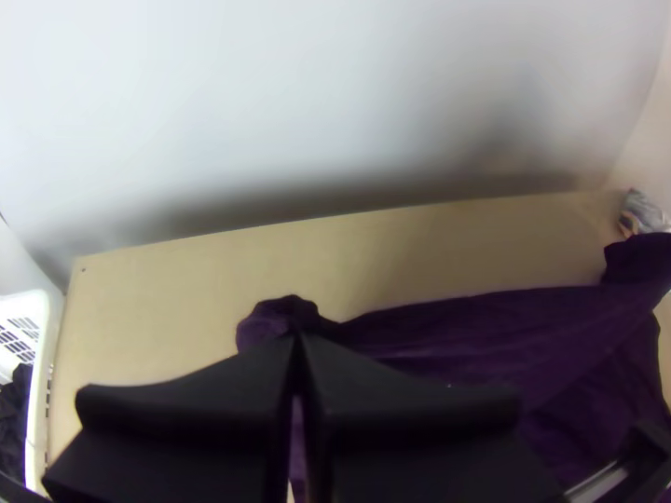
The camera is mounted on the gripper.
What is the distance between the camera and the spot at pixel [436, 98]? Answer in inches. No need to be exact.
Approx. 21 in.

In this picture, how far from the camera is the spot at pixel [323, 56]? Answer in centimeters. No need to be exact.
Approx. 43 cm.

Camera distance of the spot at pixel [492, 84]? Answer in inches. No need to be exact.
Approx. 20 in.

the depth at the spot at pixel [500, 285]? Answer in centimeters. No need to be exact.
Approx. 38 cm.

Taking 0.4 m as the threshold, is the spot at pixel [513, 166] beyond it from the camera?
Yes.

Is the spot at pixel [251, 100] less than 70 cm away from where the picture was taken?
Yes.

